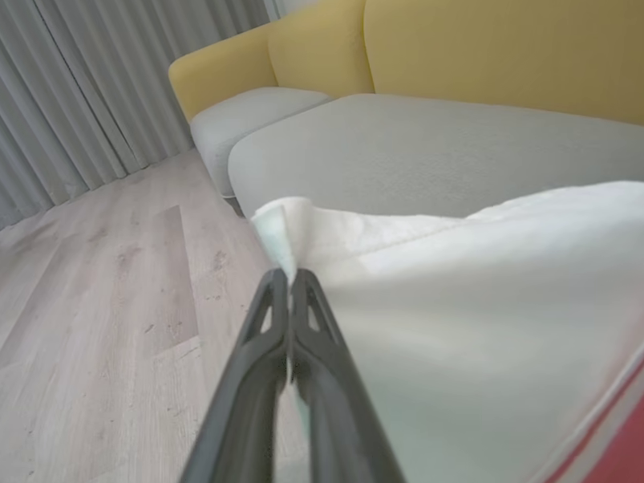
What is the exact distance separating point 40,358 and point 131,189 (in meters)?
1.73

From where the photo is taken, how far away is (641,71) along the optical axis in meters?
0.63

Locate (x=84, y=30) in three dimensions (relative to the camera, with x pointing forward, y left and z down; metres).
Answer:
(2.676, 1.714, -1.537)

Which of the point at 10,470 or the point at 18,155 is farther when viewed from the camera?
the point at 18,155

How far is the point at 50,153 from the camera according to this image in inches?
111.90

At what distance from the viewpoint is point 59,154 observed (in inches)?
113.04

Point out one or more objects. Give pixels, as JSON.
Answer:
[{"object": "white panel", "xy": [497, 305]}]

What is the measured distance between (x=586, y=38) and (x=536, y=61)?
110 millimetres

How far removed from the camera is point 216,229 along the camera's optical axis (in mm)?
1605

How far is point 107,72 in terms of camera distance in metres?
2.82

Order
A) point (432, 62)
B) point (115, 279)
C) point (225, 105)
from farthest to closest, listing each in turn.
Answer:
1. point (225, 105)
2. point (115, 279)
3. point (432, 62)

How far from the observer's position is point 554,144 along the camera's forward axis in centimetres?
60.3

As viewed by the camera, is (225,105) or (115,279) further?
(225,105)

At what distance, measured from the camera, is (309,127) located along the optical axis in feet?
3.60

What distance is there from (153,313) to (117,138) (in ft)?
7.73

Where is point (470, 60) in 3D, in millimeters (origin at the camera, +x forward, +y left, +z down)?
(956, -348, -427)

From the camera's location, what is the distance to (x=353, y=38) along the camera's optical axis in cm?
141.8

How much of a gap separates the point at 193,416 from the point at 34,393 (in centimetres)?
57.2
